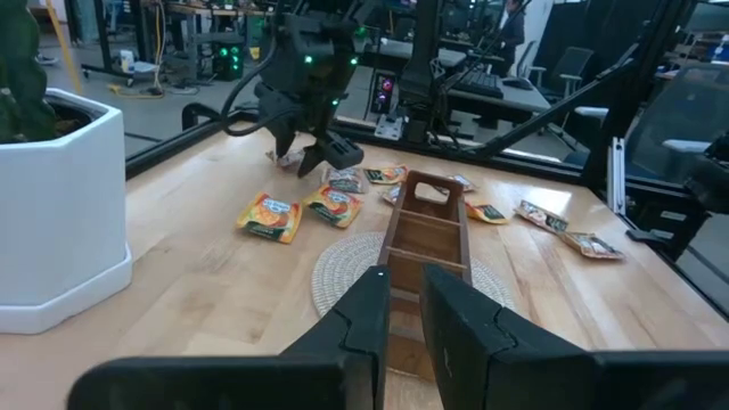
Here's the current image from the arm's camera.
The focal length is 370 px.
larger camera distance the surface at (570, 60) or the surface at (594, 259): surface at (570, 60)
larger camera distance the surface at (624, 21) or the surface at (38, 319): surface at (624, 21)
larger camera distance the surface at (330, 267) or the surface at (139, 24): surface at (139, 24)
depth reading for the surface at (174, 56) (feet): 11.6
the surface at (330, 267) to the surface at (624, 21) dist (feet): 12.2
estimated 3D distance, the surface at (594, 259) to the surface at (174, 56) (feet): 13.3
